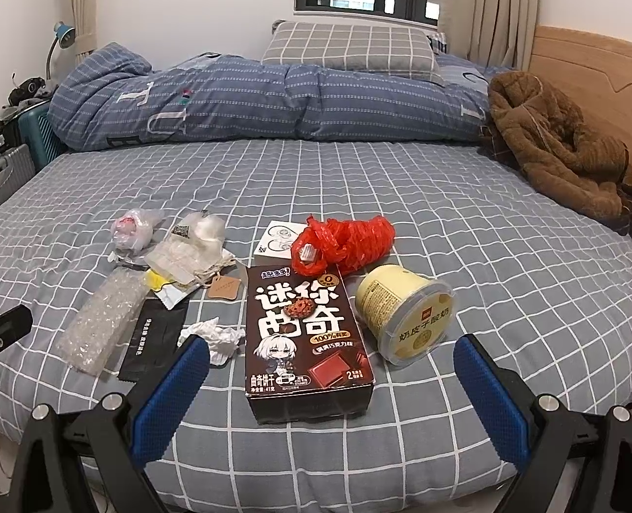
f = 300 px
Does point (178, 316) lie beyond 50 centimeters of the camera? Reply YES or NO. NO
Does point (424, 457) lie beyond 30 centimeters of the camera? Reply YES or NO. NO
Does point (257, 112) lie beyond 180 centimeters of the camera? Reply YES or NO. NO
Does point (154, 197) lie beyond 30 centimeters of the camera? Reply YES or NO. YES
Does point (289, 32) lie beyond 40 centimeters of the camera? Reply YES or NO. YES
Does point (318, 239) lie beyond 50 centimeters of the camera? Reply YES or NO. NO
